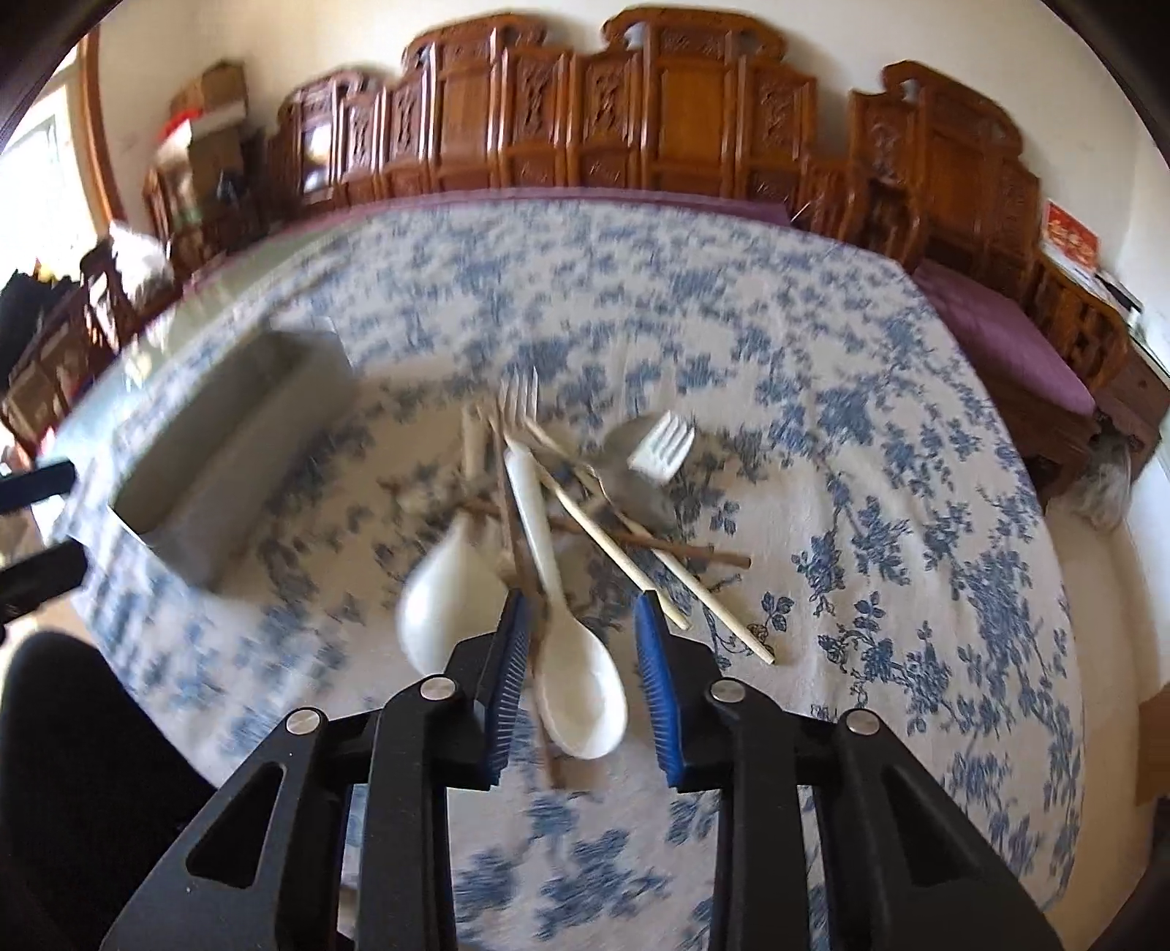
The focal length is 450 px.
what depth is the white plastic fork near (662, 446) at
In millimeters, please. roughly 241 millimeters
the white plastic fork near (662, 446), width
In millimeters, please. roughly 27 millimeters
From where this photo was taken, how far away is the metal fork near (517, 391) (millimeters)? roughly 303 millimeters
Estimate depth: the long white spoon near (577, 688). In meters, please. roughly 0.167 meters
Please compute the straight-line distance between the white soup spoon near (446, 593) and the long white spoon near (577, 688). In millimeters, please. roughly 67 millimeters
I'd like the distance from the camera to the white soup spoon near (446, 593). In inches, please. roughly 7.2 inches
